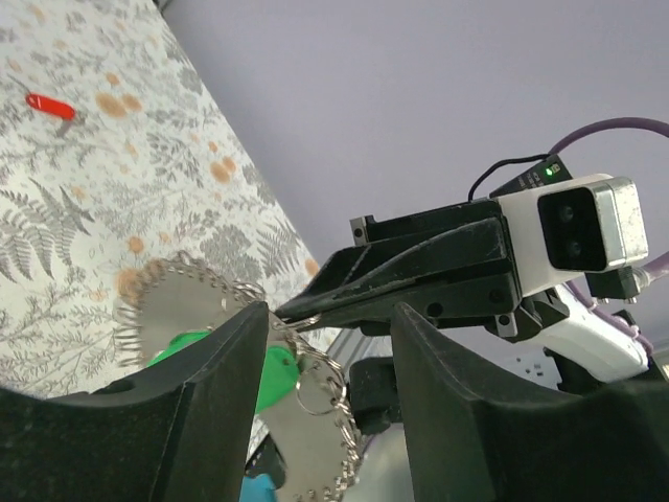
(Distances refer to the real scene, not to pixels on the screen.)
What distance is there between the point at [394, 390] and the point at [444, 182]? Reply in plain English.
Answer:
A string stretched from the point at [394, 390] to the point at [444, 182] would measure 403 millimetres.
Quick one: the point at [444, 182] or the point at [51, 41], which is farther out from the camera? Reply in plain English.
Answer:
Out of the point at [51, 41] and the point at [444, 182], the one further from the camera is the point at [444, 182].
From where the camera is, is the point at [498, 43] the more distant one compared to the point at [394, 390]?
Answer:
Yep.
What distance is the point at [653, 170] from the camera at? Reply in plain English.
Answer:
The distance from the camera to the point at [653, 170] is 617 millimetres.
Let me know how far beyond the point at [117, 284] the point at [385, 462] sits along the viewing direction. Reply in plain English.
Answer:
Compared with the point at [117, 284], the point at [385, 462] is farther from the lens by 239 millimetres.
The point at [385, 462] is how far from the point at [653, 170]? Reply in plain English.
Answer:
Going straight from the point at [653, 170] to the point at [385, 462] covers 628 millimetres.
The point at [51, 41] to the point at [498, 43], how far? Reply in plain English.
Answer:
As the crow flies, the point at [51, 41] to the point at [498, 43] is 638 millimetres.
